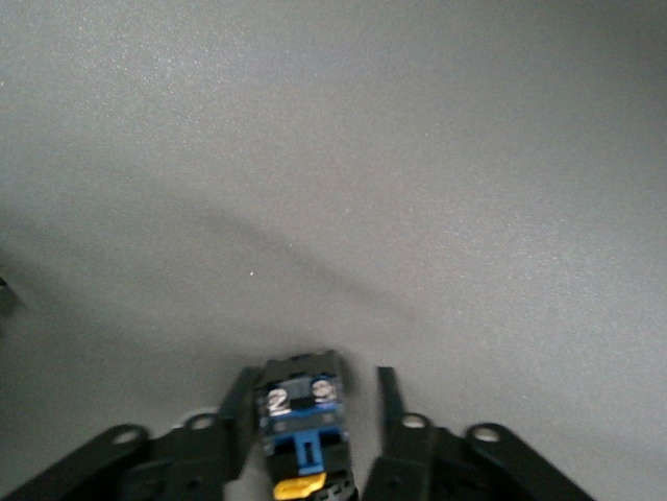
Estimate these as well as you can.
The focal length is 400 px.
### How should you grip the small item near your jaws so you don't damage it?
Gently, by its sides

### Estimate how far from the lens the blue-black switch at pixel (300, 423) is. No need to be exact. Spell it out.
Fourteen centimetres

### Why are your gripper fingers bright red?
They aren't red; they're black

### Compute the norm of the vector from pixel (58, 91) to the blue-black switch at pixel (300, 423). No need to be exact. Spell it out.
Sixteen centimetres

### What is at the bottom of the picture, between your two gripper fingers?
A small blue and black part with a yellow tip

